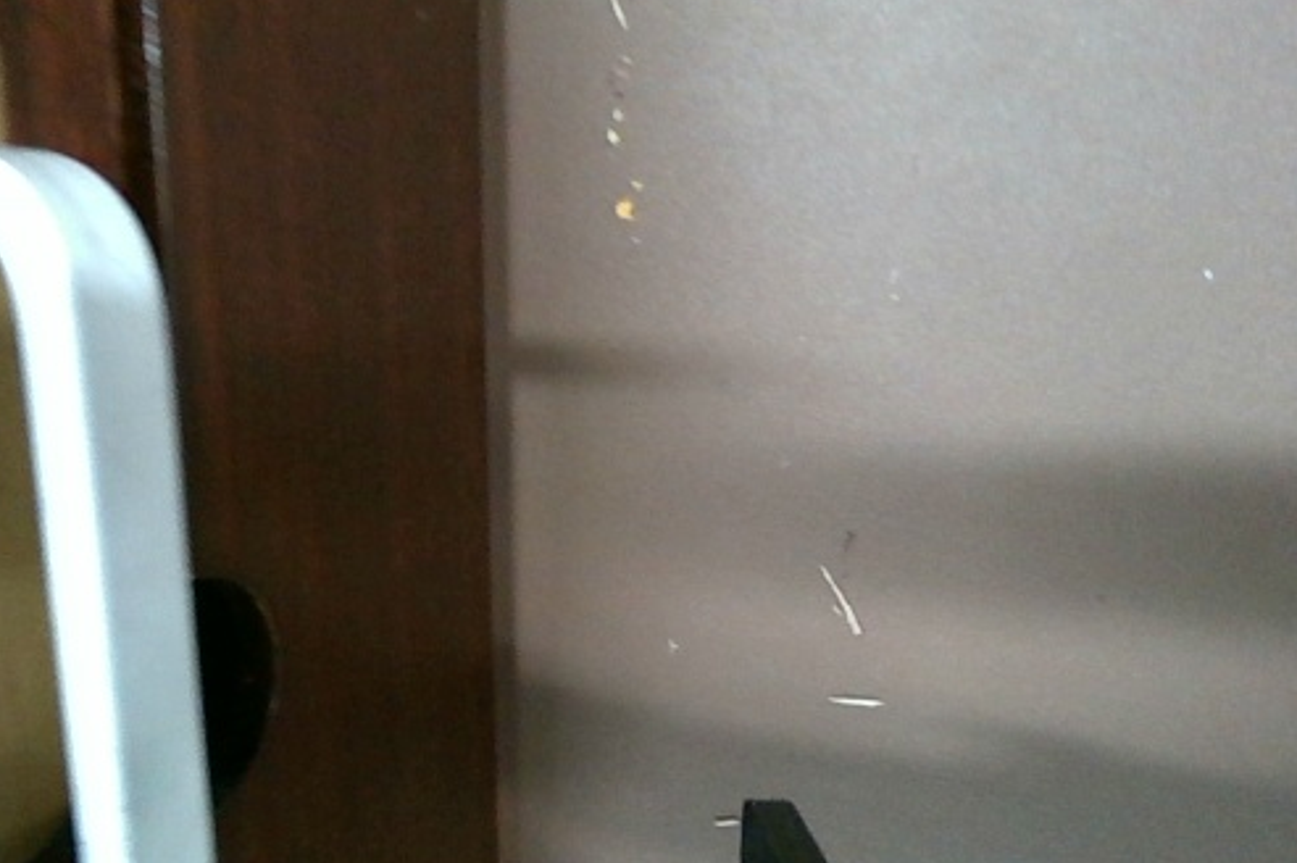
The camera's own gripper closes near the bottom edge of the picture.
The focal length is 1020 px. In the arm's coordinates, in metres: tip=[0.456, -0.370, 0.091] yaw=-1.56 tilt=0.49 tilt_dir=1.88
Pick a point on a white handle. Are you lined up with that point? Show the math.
White handle: at (69, 243)
Going straight down, the gripper lands at: (651, 603)
Offset right in the image ≈ -0.012 m
Offset up in the image ≈ 0.094 m
Image right, in the arm's axes = (cos(yaw), sin(yaw)) = (cos(-1.56), sin(-1.56)) = (0.011, -1.000)
Image up, in the arm's axes = (-sin(yaw), cos(yaw)) = (1.000, 0.011)
Move = offset right × image right + offset up × image up = -0.012 × (0.011, -1.000) + 0.094 × (1.000, 0.011) = (0.094, 0.013) m
New position = tip + move = (0.456, -0.370) + (0.094, 0.013) = (0.550, -0.357) m
Distance to move = √(0.094² + 0.013²) = 0.095 m
Lined up (within 0.02 m)? 0.095 ≥ 0.02, so no
